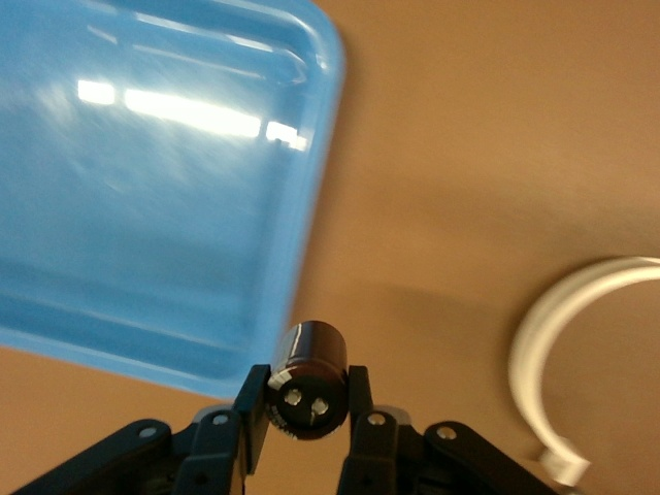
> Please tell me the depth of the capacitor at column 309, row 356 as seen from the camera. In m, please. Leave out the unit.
0.142
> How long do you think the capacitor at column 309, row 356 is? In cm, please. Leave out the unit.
4.8
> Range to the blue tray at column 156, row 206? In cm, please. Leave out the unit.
28.5
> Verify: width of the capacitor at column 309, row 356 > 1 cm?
Yep.
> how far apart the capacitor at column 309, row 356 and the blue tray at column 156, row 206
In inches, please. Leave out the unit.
7.8
